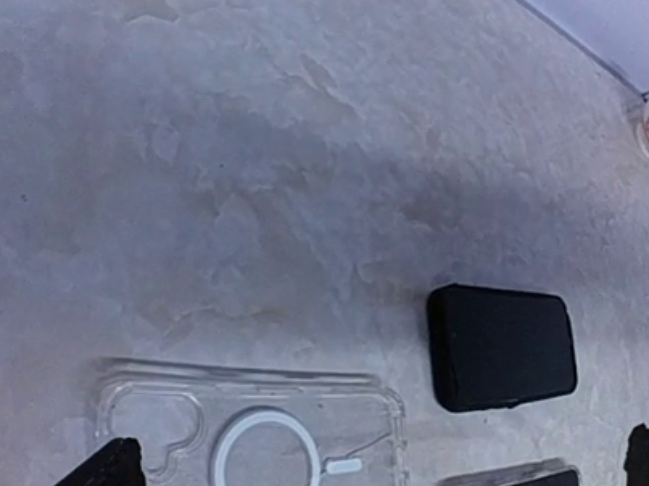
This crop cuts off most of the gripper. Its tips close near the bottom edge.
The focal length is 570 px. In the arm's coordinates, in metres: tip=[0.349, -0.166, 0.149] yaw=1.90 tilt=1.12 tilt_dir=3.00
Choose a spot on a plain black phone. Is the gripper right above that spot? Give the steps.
Plain black phone: pixel (500, 341)
Where the gripper would land: (131, 455)
Error right in the picture ≈ 0.220 m
Error up in the picture ≈ 0.074 m
Picture right, in the arm's axes = (cos(yaw), sin(yaw)) = (cos(1.90), sin(1.90)) = (-0.323, 0.946)
Picture up, in the arm's axes = (-sin(yaw), cos(yaw)) = (-0.946, -0.323)
Move = error right × picture right + error up × picture up = 0.220 × (-0.323, 0.946) + 0.074 × (-0.946, -0.323) = (-0.141, 0.184) m
Target = tip + move = (0.349, -0.166) + (-0.141, 0.184) = (0.208, 0.018) m
Distance to move = √((-0.141)² + 0.184²) = 0.232 m
Lined up (within 0.02 m)? 0.232 ≥ 0.02, so no
